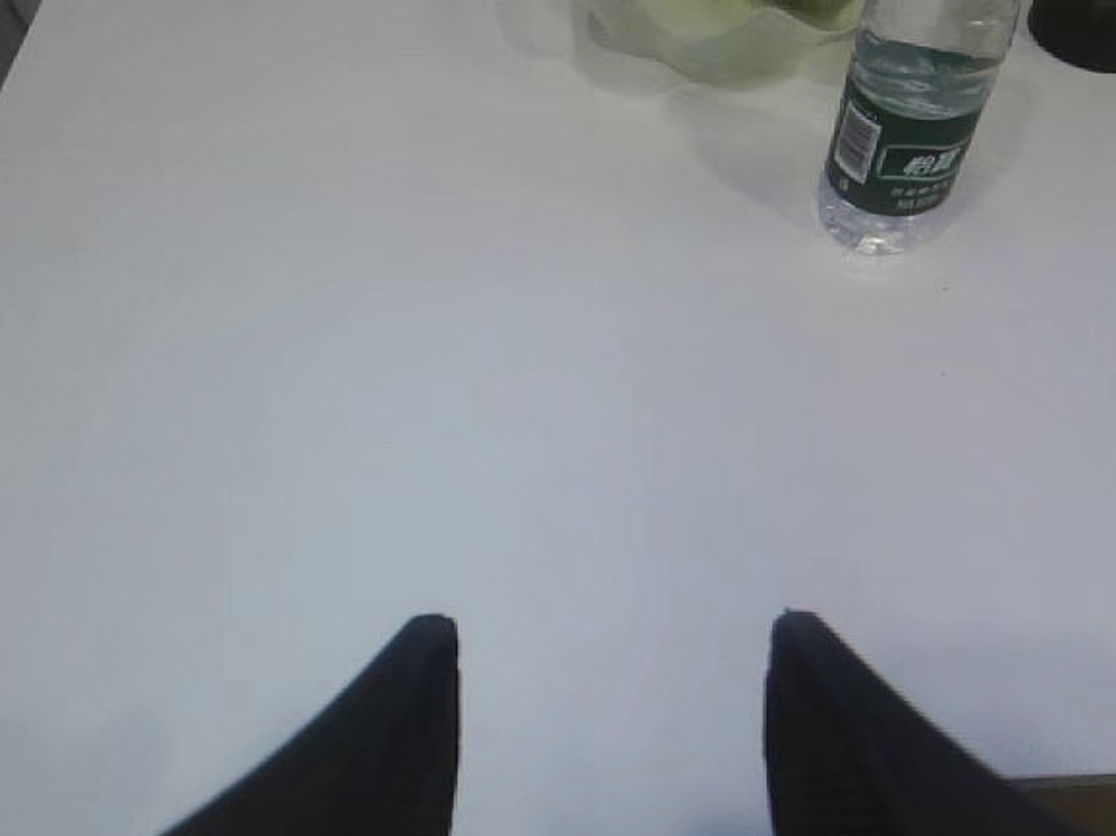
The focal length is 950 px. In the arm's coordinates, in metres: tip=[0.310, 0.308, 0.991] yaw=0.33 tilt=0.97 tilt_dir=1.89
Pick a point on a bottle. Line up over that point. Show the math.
Bottle: pixel (927, 56)
Where the gripper would land: below the picture
Error right in the picture ≈ 0.128 m
Error up in the picture ≈ 0.290 m
Picture right, in the arm's axes = (cos(yaw), sin(yaw)) = (cos(0.33), sin(0.33)) = (0.946, 0.324)
Picture up, in the arm's axes = (-sin(yaw), cos(yaw)) = (-0.324, 0.946)
Move = error right * picture right + error up * picture up = 0.128 * (0.946, 0.324) + 0.290 * (-0.324, 0.946) = (0.027, 0.316) m
New position = tip + move = (0.310, 0.308) + (0.027, 0.316) = (0.337, 0.624) m
Length of the move = sqrt(0.027^2 + 0.316^2) = 0.317 m
Lined up before the move (within 0.02 m)? 0.317 >= 0.02, so no
